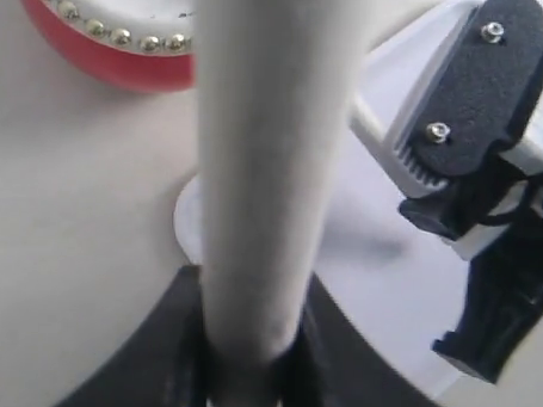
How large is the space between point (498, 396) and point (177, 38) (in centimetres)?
30.8

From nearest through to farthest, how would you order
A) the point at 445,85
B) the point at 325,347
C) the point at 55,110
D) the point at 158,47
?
1. the point at 325,347
2. the point at 445,85
3. the point at 158,47
4. the point at 55,110

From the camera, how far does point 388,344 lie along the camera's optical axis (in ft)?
1.24

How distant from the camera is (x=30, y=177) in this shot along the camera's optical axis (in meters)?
0.33

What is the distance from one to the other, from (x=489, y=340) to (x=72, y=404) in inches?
8.18

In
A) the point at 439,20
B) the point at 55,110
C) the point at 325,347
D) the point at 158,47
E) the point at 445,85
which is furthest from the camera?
the point at 439,20

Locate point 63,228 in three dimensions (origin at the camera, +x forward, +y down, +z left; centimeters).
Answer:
(33.3, 1.4, 11.8)

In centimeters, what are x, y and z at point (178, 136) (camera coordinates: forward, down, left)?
(34.6, -4.0, 5.6)

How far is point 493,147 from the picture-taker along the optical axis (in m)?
0.20

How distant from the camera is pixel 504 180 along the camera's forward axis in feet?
0.70

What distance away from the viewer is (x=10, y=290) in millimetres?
328

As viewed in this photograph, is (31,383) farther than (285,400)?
Yes

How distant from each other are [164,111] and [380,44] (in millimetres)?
144

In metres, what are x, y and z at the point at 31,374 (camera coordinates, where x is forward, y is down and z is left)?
(0.332, 0.094, 0.133)

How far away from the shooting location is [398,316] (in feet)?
1.25

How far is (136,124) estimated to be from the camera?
0.34 meters

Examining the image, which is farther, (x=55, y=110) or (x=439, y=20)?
(x=439, y=20)

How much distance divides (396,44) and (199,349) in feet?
1.04

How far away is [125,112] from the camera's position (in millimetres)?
339

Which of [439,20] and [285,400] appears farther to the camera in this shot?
[439,20]

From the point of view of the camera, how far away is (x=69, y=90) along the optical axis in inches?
13.02

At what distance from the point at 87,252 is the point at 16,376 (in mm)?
76

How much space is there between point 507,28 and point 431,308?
0.729ft
